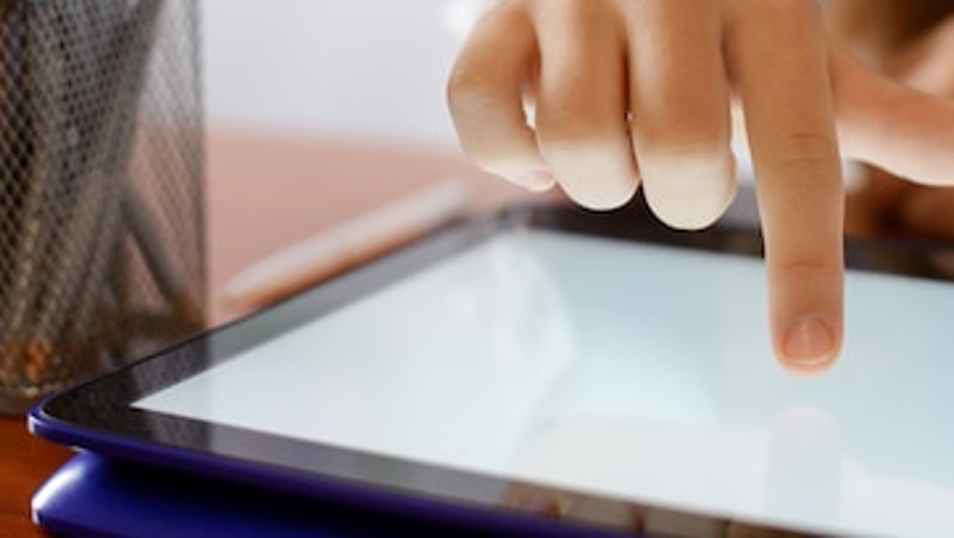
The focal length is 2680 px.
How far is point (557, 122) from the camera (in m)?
0.516
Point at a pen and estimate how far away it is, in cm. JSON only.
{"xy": [346, 246], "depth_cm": 70.0}
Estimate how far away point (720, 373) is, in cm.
55.2
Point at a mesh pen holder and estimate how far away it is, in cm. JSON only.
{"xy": [6, 183], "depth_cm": 57.1}
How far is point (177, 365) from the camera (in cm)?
53.8
